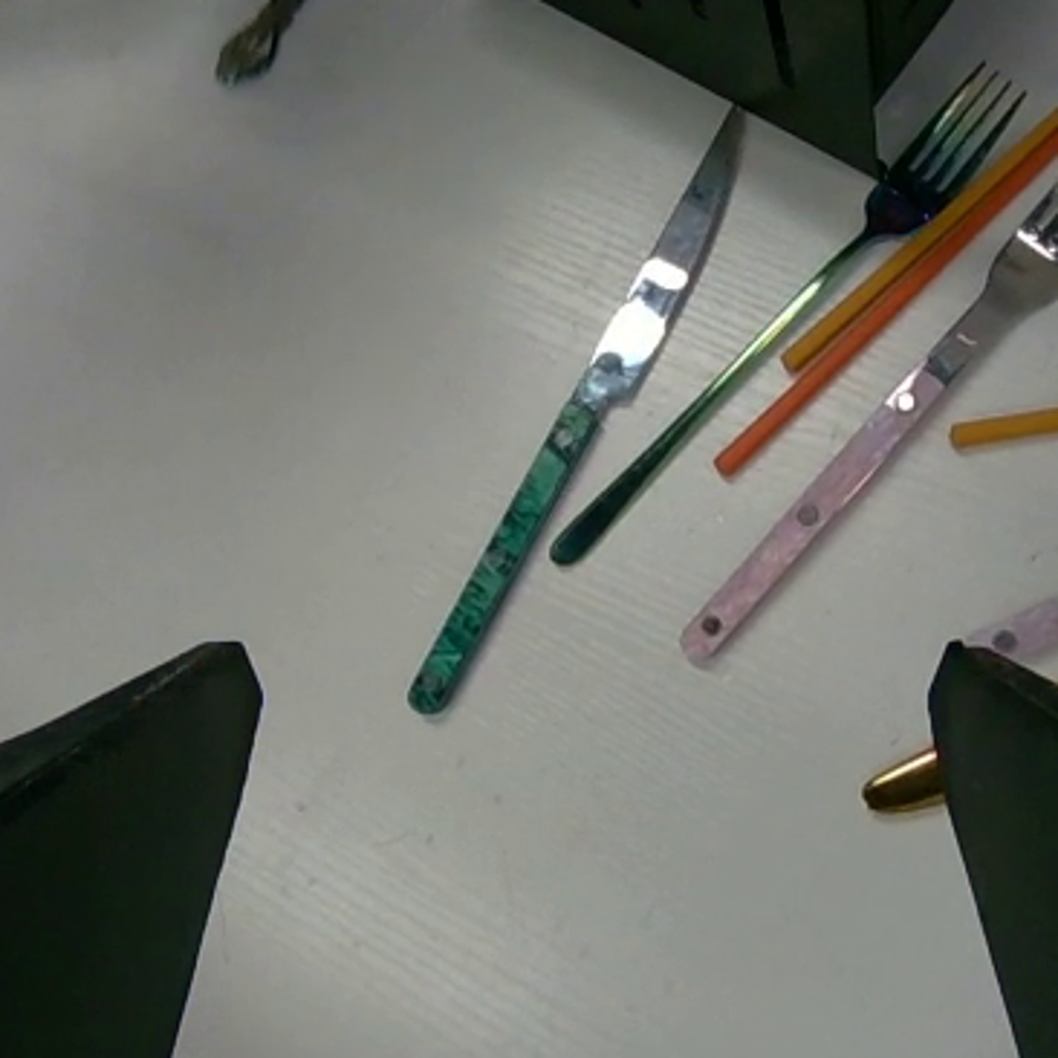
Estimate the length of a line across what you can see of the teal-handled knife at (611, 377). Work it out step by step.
Physical span ≈ 21.8 cm
Opposite edges: (423, 712), (738, 153)
Apparent span = sqrt((738 - 423)^2 + (712 - 153)^2) = 642 px
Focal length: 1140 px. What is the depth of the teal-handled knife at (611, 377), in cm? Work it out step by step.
Depth = focal length * physical span / apparent span = 1140 * 21.8 / 642 = 38.7 cm
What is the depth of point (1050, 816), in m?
0.109
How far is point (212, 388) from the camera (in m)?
0.432
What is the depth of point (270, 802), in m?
0.389
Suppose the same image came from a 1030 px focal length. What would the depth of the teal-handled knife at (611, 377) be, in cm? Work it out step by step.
Depth = focal length * physical span / apparent span = 1030 * 21.8 / 642 = 35.0 cm
